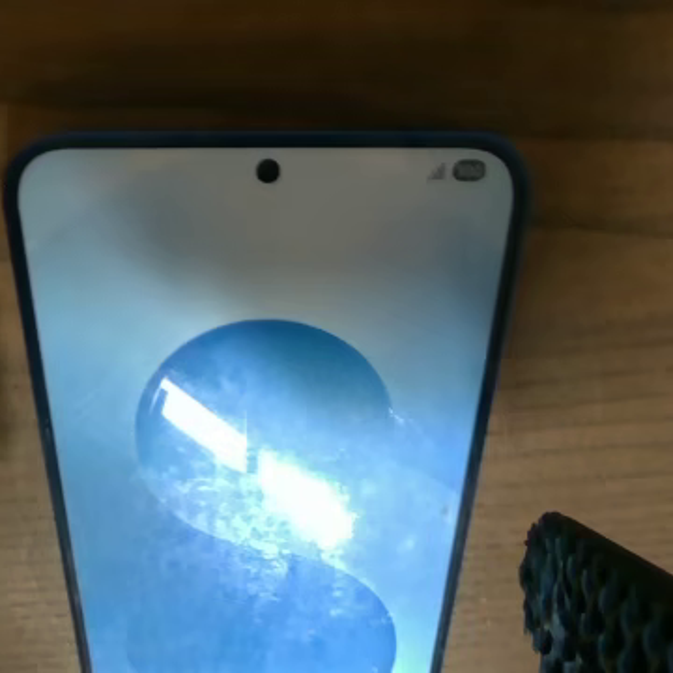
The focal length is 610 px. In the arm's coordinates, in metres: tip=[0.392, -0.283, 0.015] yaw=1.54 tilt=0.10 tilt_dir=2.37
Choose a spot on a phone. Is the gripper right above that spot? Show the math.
Phone: at (266, 374)
Going straight down, the gripper lands at: (241, 505)
Error right in the image ≈ 0.004 m
Error up in the image ≈ 0.024 m
Image right, in the arm's axes = (cos(yaw), sin(yaw)) = (cos(1.54), sin(1.54)) = (0.031, 1.000)
Image up, in the arm's axes = (-sin(yaw), cos(yaw)) = (-1.000, 0.031)
Move = error right × image right + error up × image up = 0.004 × (0.031, 1.000) + 0.024 × (-1.000, 0.031) = (-0.024, 0.005) m
New position = tip + move = (0.392, -0.283) + (-0.024, 0.005) = (0.368, -0.278) m
Length of the move = √((-0.024)² + 0.005²) = 0.025 m
Lined up (within 0.02 m)? 0.025 ≥ 0.02, so no
